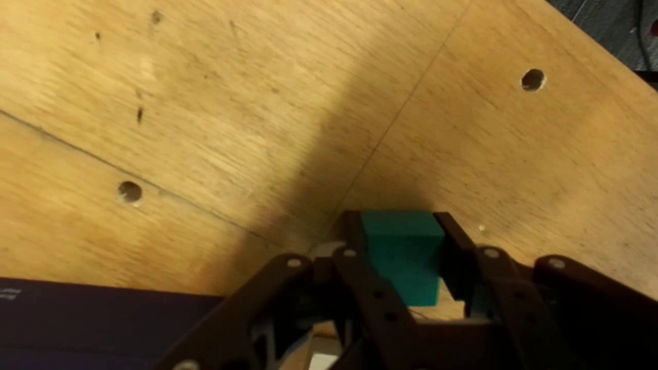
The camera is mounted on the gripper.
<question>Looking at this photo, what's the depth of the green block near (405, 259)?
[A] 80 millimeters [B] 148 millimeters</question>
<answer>[B]</answer>
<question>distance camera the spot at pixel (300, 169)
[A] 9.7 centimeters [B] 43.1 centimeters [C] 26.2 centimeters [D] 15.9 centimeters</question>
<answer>[D]</answer>
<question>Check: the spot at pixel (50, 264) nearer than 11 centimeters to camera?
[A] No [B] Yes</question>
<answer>[A]</answer>
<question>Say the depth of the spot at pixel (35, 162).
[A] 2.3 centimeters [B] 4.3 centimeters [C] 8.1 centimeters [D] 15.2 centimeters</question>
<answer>[D]</answer>
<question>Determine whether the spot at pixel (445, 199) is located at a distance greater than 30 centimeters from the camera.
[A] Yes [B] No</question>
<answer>[B]</answer>
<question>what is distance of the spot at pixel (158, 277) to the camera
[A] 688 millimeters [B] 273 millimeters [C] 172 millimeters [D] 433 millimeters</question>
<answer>[C]</answer>
